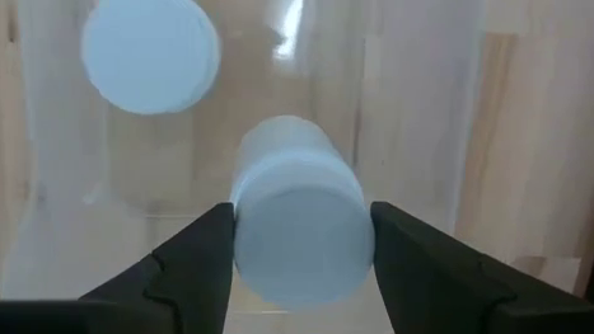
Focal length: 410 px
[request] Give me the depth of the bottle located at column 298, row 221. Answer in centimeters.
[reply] 10 cm
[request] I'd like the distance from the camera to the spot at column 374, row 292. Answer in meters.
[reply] 0.23 m
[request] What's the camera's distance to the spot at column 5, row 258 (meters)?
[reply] 0.19 m
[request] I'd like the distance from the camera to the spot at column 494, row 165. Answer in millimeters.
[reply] 222 mm
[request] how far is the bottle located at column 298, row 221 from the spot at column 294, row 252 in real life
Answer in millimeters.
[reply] 8 mm
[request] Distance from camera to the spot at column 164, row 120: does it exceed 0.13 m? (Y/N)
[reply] Y
